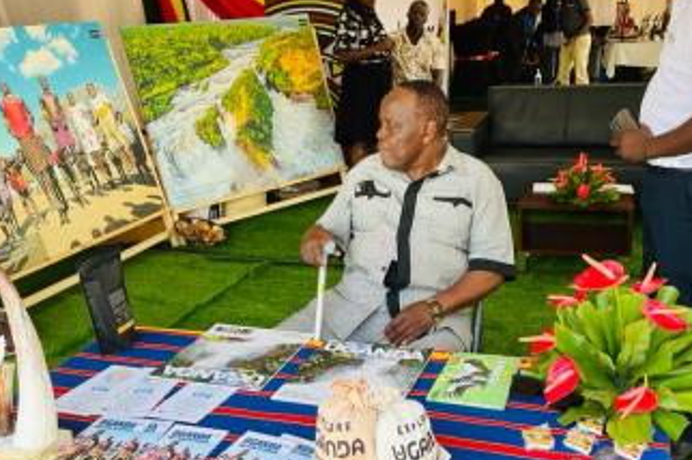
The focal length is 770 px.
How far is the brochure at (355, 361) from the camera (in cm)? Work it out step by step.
Edges: (278, 387), (424, 366)
Real size: about 29.1 cm
Size in pixels = sqrt((424 - 278)^2 + (387 - 366)^2) = 148 px
Depth = focal length * real size / size in pixels = 770 * 29.1 / 148 = 151.4 cm
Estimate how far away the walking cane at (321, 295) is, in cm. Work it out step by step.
Edges: (329, 241), (314, 340)
Real size: about 26.6 cm
Size in pixels = sqrt((329 - 314)^2 + (340 - 241)^2) = 100 px
Depth = focal length * real size / size in pixels = 770 * 26.6 / 100 = 204.8 cm
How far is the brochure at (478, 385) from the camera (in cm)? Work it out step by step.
Edges: (426, 399), (519, 360)
Real size: about 18.9 cm
Size in pixels = sqrt((519 - 426)^2 + (399 - 360)^2) = 101 px
Depth = focal length * real size / size in pixels = 770 * 18.9 / 101 = 144.1 cm
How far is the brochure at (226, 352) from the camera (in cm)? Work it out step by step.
Edges: (160, 373), (309, 337)
Real size: about 31.5 cm
Size in pixels = sqrt((309 - 160)^2 + (373 - 337)^2) = 153 px
Depth = focal length * real size / size in pixels = 770 * 31.5 / 153 = 158.5 cm
